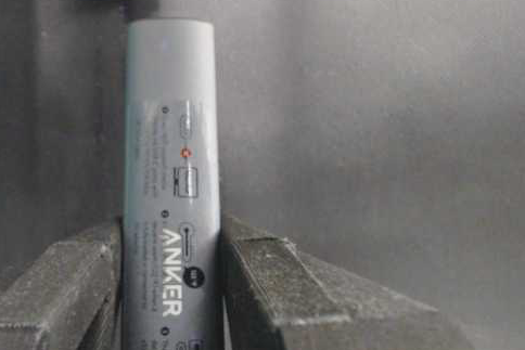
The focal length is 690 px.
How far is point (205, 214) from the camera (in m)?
0.153
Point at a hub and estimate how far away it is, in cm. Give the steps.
Pixel: (171, 143)
Opposite edges: (123, 230), (219, 230)
Span in the image = 219 − 123 = 96 px
Real span ≈ 2.2 cm
Depth = focal length × real span / span in the image = 690 × 2.2 / 96 = 15.8 cm
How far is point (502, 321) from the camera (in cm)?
23.2
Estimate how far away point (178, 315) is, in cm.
14.8
